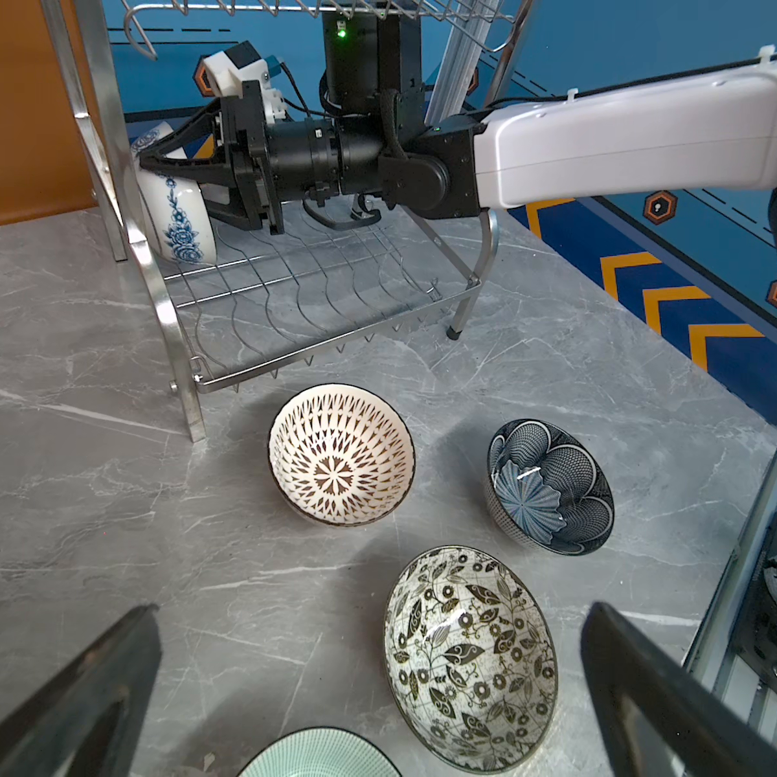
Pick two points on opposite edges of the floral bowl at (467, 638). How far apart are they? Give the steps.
True size ≈ 10.9 cm
Edges: (391, 685), (549, 632)
Size in the image = √((549 - 391)² + (685 - 632)²) = 167 px
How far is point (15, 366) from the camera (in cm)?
36.8
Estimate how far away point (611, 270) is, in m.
0.745
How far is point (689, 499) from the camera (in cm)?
46.1
